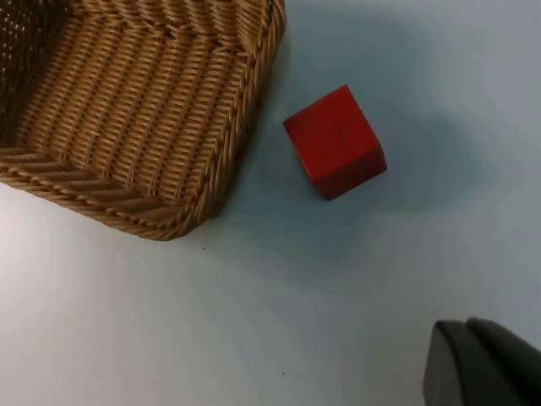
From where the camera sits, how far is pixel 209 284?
388mm

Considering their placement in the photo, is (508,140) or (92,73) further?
(92,73)

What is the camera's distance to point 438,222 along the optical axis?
344mm

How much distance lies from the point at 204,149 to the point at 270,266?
107mm

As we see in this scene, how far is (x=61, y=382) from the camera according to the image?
1.348 ft

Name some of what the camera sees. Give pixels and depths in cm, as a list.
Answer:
- cube [336,142]: 32.6 cm

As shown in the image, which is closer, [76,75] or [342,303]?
[342,303]

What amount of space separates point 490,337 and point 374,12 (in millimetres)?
341

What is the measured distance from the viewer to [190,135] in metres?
0.412

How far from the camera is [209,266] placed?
0.391 metres

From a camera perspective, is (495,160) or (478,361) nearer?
(478,361)

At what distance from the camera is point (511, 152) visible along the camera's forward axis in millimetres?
339

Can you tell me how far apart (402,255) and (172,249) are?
176mm

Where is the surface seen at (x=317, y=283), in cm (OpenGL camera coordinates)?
(3.3, -4.6, -36.1)

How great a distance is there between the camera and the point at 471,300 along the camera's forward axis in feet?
1.071

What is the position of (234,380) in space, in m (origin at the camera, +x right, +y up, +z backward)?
(-0.025, -0.114, -0.364)

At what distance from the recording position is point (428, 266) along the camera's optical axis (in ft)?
1.113

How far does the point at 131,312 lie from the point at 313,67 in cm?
23.8
